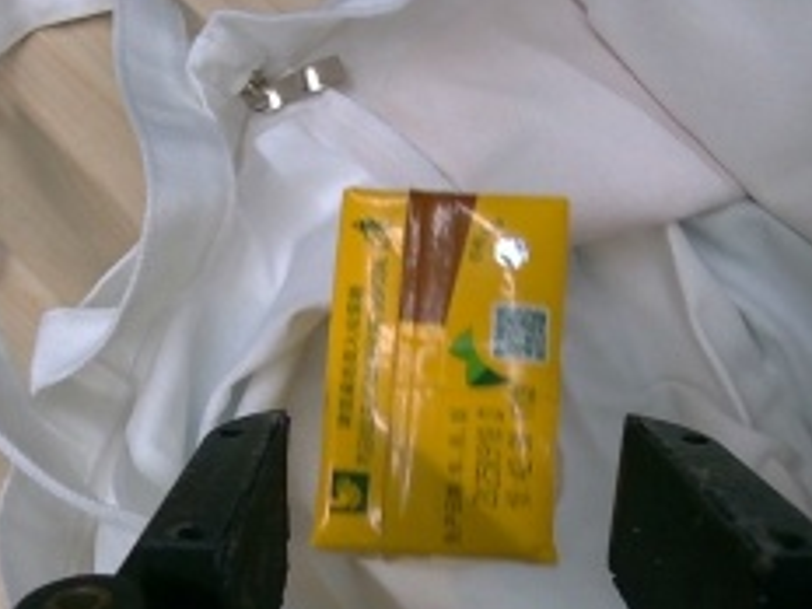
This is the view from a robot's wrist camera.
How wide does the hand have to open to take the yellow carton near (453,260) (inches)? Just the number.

1.5

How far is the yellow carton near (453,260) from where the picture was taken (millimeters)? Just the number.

130

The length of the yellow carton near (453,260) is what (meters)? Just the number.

0.061

